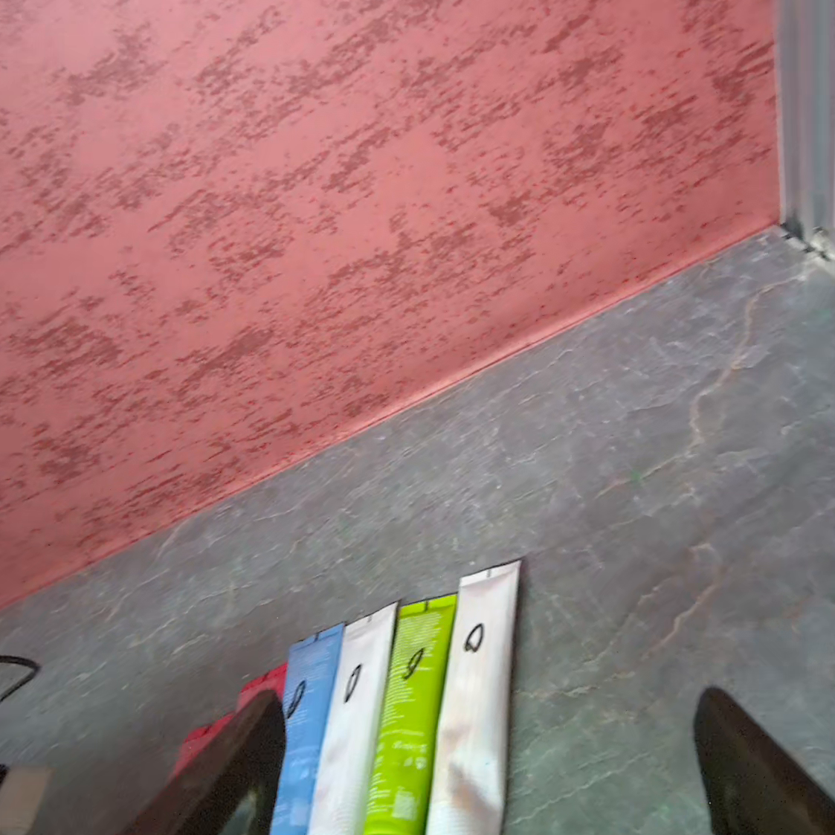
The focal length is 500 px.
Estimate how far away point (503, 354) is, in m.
0.518
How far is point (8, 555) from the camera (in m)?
0.599
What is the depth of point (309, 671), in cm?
35.3
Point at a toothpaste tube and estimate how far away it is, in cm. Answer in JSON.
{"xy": [470, 763], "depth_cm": 25.5}
